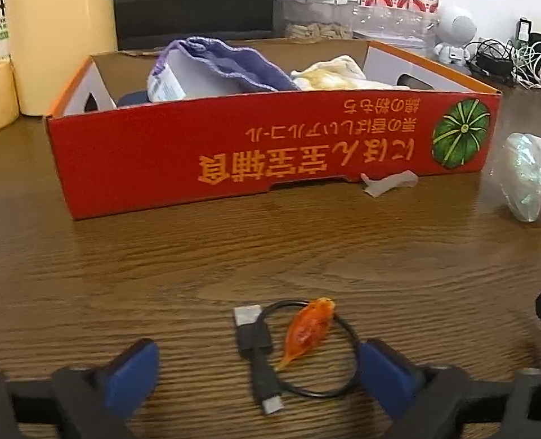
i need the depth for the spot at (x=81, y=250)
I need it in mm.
It's about 225 mm away.
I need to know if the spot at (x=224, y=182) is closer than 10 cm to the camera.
no
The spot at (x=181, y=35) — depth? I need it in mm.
Depth: 565 mm.
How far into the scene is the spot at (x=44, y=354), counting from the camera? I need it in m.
I'd say 0.161 m.
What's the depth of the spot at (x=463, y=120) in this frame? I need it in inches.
11.4 in.
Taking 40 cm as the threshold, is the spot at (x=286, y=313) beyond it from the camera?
no
